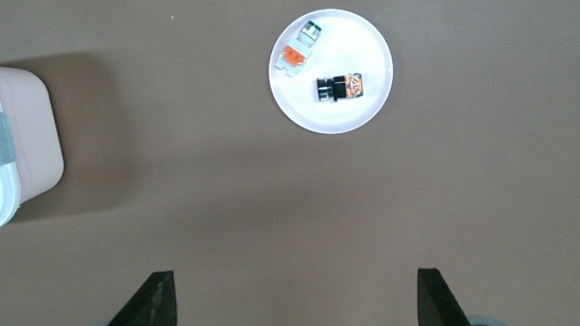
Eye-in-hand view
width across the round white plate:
18.4 cm
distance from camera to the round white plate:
61.9 cm
